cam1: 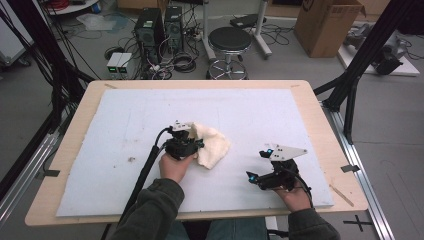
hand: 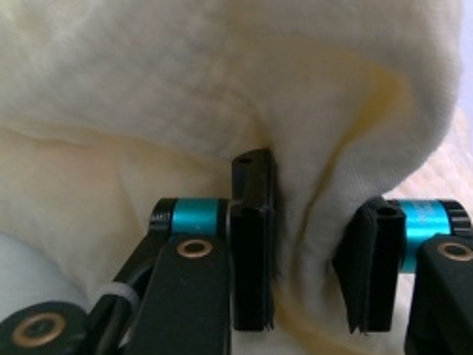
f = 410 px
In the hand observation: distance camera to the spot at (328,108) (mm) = 84
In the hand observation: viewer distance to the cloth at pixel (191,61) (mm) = 93
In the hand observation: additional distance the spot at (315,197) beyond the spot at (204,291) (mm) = 28
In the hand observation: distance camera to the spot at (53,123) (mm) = 107
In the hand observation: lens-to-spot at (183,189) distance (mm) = 113
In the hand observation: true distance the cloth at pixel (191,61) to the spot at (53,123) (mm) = 41
